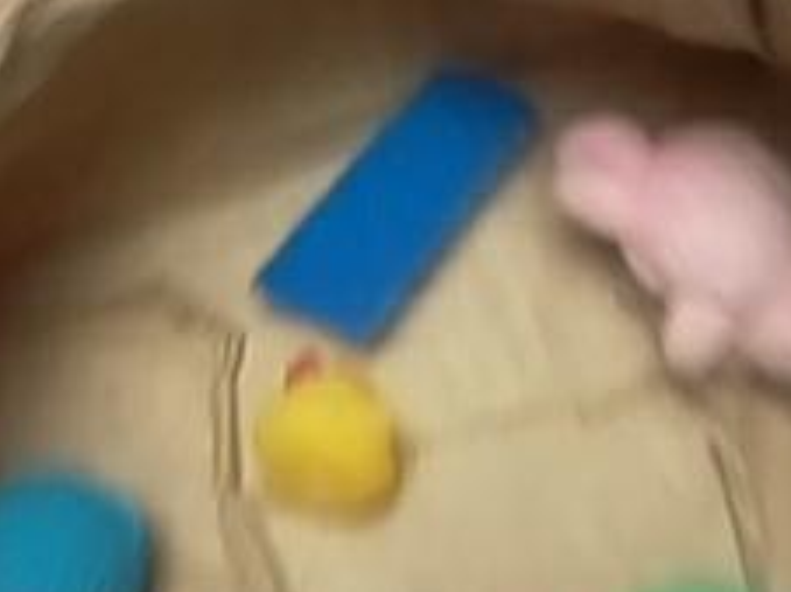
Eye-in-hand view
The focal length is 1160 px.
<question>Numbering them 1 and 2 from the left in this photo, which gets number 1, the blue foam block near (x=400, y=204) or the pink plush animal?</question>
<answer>The blue foam block</answer>
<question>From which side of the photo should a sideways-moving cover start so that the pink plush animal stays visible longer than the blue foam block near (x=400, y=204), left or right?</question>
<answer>Left</answer>
